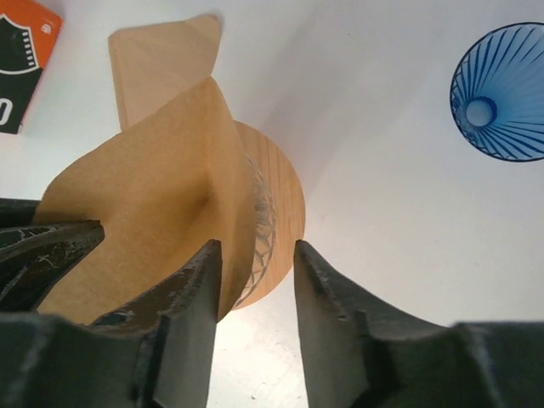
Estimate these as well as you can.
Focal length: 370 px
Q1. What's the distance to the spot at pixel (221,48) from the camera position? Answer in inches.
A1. I'd say 14.1 in.

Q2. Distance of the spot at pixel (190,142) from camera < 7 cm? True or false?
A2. false

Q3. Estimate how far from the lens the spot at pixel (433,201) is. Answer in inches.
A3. Looks like 13.5 in.

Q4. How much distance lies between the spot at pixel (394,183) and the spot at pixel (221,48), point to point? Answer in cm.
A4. About 21.2 cm.

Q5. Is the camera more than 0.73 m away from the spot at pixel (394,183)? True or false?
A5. false

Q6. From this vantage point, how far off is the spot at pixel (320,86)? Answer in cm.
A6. Depth: 34.9 cm.

